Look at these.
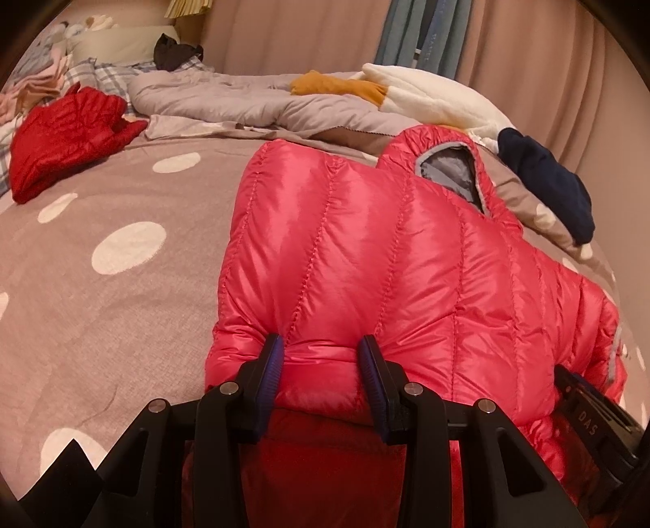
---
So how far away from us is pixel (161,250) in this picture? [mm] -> 157 millimeters
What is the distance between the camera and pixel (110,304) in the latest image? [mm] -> 115 millimeters
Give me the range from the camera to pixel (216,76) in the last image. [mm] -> 625 millimeters
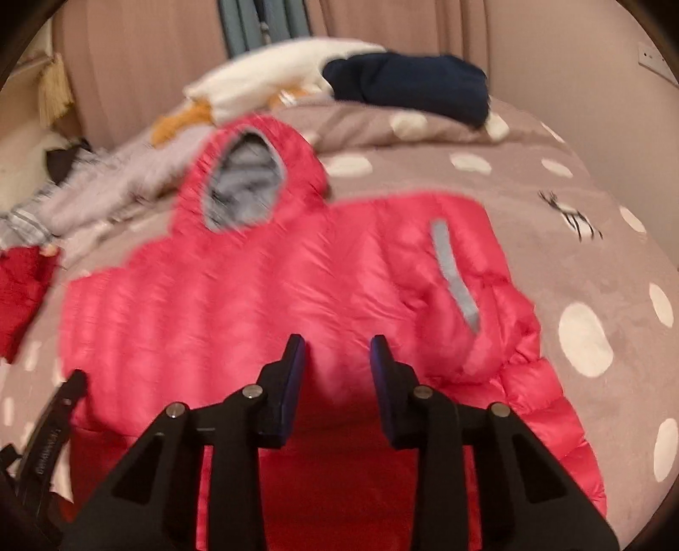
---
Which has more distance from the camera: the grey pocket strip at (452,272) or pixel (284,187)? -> pixel (284,187)
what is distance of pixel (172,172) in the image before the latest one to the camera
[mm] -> 246 millimeters
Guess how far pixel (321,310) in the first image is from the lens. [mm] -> 112 millimeters
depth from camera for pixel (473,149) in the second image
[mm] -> 377 millimeters
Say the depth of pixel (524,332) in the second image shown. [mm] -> 131 millimeters
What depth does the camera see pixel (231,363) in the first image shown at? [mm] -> 98 millimeters
